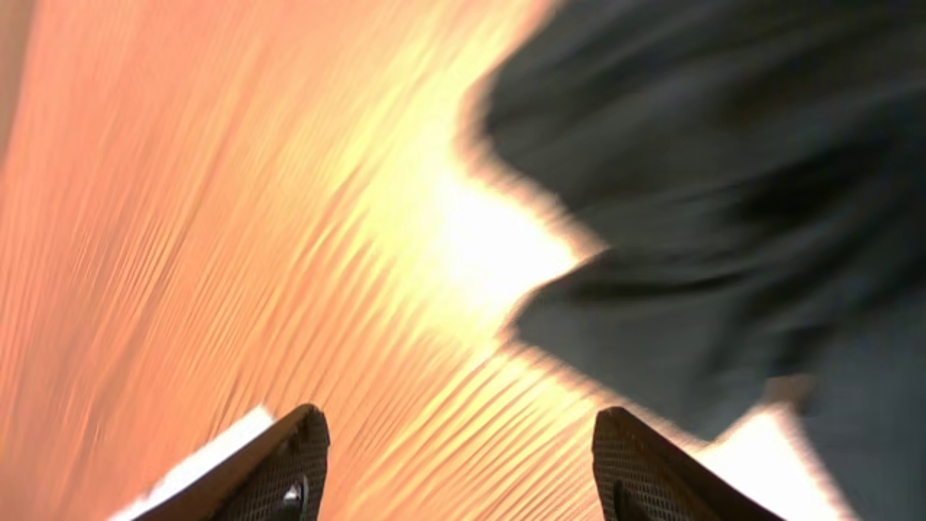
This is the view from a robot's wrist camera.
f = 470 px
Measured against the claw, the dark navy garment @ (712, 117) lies right.
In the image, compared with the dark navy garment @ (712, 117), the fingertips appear lower.
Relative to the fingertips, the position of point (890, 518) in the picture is lower.
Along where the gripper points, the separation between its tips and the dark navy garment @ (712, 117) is 14.4 centimetres.
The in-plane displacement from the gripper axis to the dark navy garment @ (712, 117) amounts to 11.2 centimetres right and 4.2 centimetres up.
